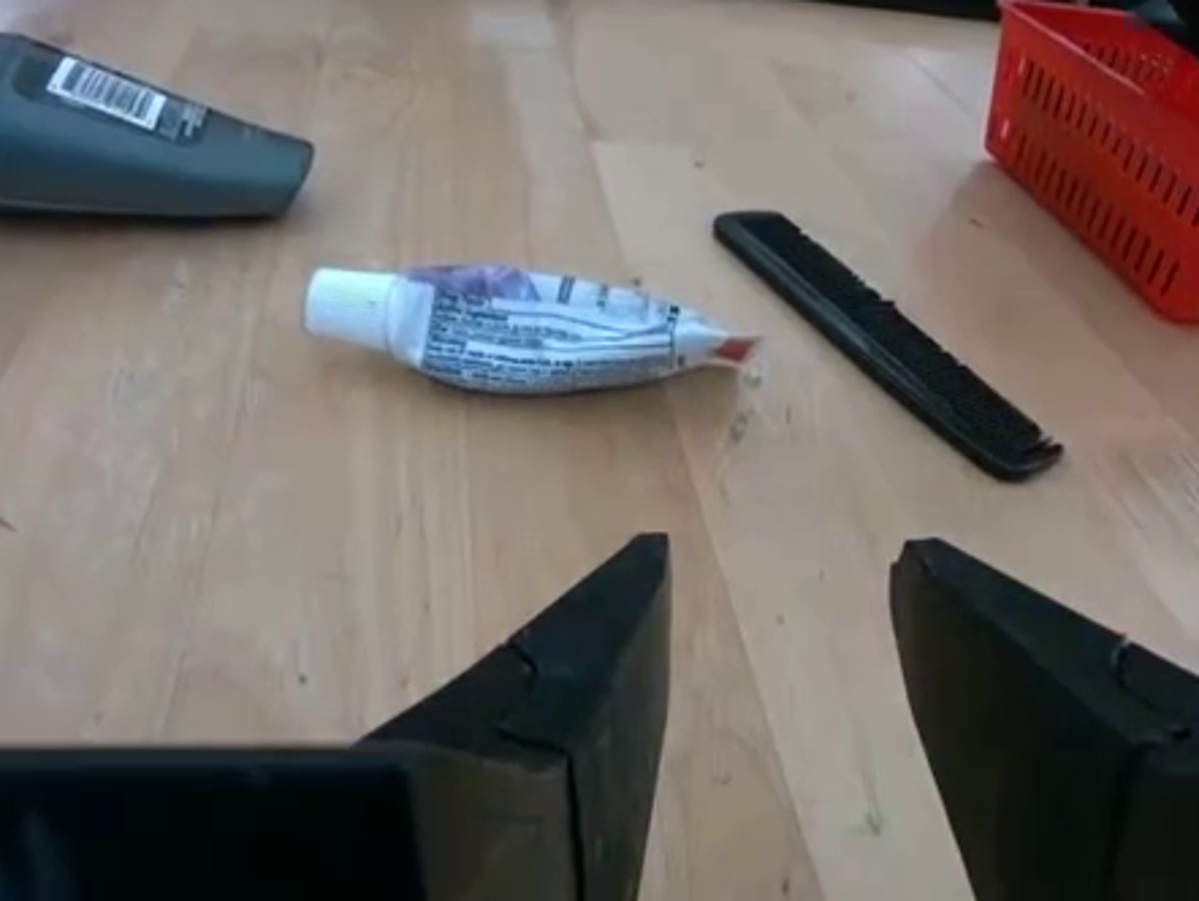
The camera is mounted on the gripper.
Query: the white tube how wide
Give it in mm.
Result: 27 mm
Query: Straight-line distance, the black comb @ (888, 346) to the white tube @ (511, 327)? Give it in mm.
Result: 101 mm
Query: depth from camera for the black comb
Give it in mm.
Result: 237 mm
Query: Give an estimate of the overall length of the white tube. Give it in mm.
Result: 92 mm
